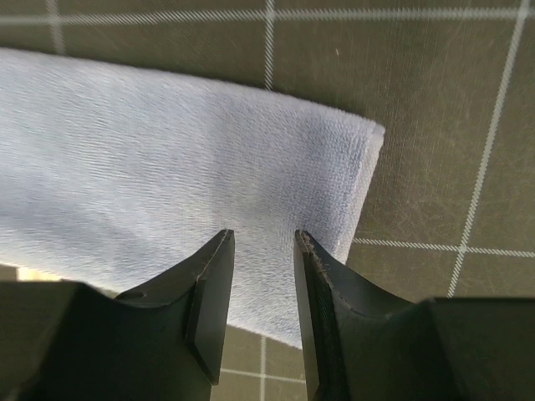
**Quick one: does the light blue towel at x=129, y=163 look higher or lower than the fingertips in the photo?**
higher

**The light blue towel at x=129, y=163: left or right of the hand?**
left

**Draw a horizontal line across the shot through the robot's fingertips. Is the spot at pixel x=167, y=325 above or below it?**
below

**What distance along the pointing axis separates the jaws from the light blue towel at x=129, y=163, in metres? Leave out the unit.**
0.039

